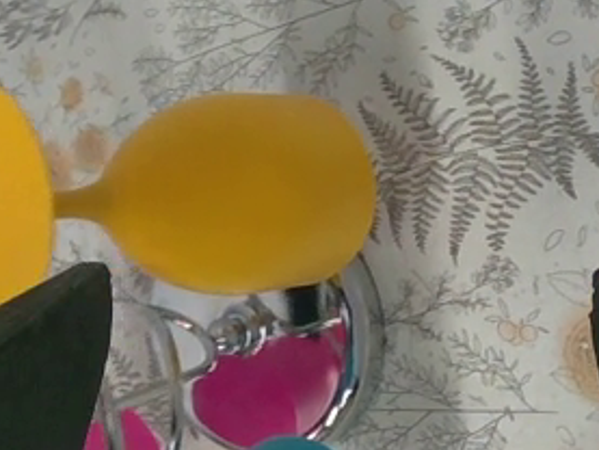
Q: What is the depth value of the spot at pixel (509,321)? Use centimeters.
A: 40 centimeters.
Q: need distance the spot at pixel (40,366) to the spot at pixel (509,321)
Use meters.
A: 0.31 meters.
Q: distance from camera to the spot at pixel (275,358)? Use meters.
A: 0.46 meters.
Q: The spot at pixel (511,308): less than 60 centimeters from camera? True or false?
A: True.
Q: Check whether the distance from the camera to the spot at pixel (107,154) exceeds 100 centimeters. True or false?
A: False.
